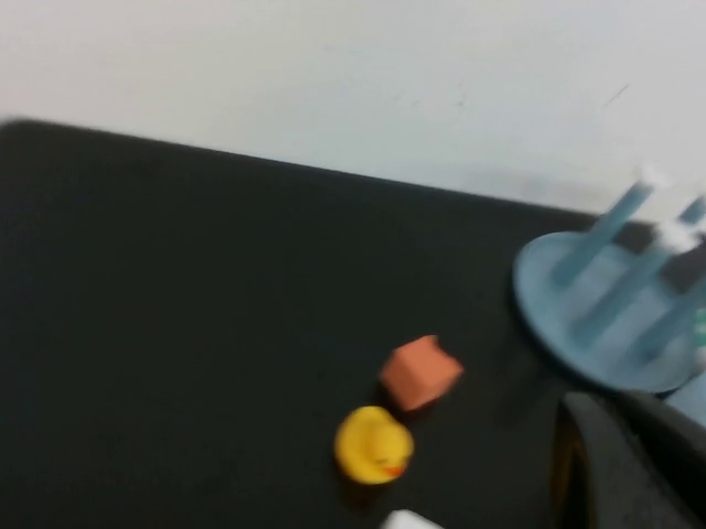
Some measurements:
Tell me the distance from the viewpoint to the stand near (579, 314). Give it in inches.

That's 26.2 in.

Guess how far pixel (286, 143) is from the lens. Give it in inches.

Its depth is about 26.7 in.

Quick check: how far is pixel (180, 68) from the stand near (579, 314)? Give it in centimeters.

The distance is about 44.3 cm.

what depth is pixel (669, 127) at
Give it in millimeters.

It's about 725 mm away.

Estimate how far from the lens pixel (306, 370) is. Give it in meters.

0.524 m or so.

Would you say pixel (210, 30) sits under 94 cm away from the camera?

yes

